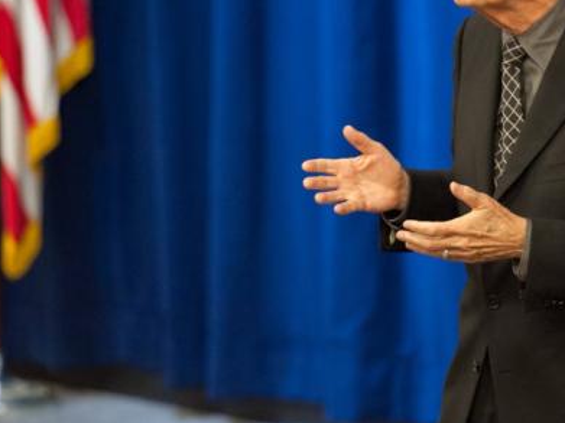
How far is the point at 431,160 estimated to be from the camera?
9978 millimetres

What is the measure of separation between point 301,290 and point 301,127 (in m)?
0.51

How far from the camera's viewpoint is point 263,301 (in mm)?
10998

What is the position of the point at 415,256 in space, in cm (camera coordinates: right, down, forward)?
(38, 13, 1012)

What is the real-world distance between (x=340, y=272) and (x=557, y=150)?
5.05 m

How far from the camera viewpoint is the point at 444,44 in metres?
9.90

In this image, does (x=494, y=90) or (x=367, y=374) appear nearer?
(x=494, y=90)

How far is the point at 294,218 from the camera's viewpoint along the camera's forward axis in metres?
10.8

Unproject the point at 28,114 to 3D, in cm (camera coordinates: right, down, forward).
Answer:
(-81, -31, 1124)

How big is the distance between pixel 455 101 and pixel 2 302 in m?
6.73

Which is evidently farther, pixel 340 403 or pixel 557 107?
pixel 340 403

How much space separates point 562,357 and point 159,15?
5.98 m

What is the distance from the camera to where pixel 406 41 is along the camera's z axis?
33.3 feet

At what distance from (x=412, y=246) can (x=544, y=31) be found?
51 centimetres

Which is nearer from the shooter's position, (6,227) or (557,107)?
(557,107)

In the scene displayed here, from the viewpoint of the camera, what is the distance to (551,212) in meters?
5.31

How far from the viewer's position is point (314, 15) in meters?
10.6

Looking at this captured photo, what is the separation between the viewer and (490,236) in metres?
5.00

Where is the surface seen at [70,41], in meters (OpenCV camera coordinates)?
(-0.68, -0.55, 11.33)

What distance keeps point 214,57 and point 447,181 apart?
205 inches

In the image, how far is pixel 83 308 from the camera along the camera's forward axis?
1191 centimetres
